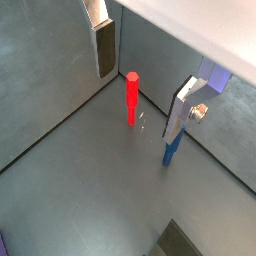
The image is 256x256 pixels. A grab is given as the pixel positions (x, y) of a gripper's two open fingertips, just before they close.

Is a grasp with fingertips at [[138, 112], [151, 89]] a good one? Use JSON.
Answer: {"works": false, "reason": "misses"}

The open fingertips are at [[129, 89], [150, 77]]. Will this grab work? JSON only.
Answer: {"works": false, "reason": "finger_hits_object"}

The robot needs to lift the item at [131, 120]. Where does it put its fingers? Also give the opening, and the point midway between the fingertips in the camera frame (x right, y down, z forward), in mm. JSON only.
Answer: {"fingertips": [[121, 92], [143, 93]], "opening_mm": 44, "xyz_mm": [14, -54, 311]}

